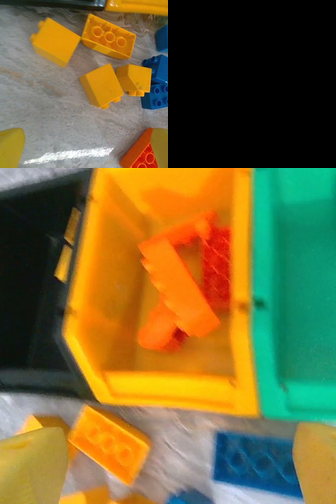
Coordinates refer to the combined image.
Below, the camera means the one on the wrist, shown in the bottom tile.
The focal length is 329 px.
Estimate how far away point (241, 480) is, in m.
0.206
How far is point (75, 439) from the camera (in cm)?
25.9
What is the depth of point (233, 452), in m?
0.210
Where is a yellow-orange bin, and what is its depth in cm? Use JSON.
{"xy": [158, 388], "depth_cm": 22.2}
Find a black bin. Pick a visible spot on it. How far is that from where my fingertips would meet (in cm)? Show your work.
Where the fingertips would meet: pixel (180, 441), depth: about 9.3 cm
Black bin: pixel (16, 317), depth: about 31.4 cm
Forward = object depth - fingertip depth = 31.4 - 9.3 = 22.1 cm
Right of the fingertips: about -15.5 cm
Down from the fingertips: about -3.5 cm
Total distance = sqrt(forward^2 + right^2 + down^2) = sqrt(22.1^2 + (-15.5)^2 + (-3.5)^2) = 27.2 cm
